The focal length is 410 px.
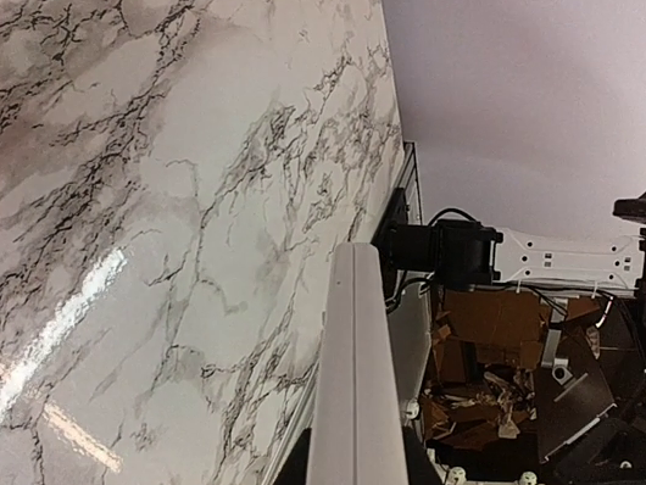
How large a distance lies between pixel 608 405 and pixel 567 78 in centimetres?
59.5

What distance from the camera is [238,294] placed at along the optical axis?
0.862 ft

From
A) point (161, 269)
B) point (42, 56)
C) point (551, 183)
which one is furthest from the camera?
point (551, 183)

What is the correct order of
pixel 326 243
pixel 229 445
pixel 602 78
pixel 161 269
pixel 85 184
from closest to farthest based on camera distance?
pixel 85 184
pixel 161 269
pixel 229 445
pixel 326 243
pixel 602 78

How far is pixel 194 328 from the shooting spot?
22.5cm

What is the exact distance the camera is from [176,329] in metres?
0.211

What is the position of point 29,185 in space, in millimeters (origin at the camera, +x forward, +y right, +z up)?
(130, -113, 21)

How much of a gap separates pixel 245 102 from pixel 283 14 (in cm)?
9.0

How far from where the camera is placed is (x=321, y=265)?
0.378 metres

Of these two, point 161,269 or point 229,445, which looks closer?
point 161,269

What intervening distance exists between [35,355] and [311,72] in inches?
11.51

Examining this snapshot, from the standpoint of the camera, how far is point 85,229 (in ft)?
0.514

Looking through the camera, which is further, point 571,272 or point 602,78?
point 602,78

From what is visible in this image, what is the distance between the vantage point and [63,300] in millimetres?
148

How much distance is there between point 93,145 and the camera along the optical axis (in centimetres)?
15.5

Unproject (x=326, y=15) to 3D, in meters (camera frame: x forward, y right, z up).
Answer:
(0.344, 0.000, 0.211)

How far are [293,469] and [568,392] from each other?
2.945ft

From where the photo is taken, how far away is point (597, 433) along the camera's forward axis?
0.141 meters

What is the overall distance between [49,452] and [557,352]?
1.010 meters

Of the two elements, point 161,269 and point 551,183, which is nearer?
point 161,269

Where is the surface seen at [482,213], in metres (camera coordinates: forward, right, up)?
(0.695, 0.283, 0.050)

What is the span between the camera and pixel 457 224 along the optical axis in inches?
19.05

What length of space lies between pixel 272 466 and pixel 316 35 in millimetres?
371
